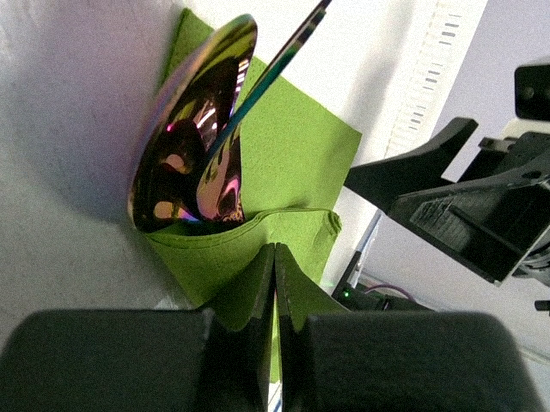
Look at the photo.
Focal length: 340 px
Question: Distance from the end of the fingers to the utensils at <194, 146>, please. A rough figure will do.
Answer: About 72 mm

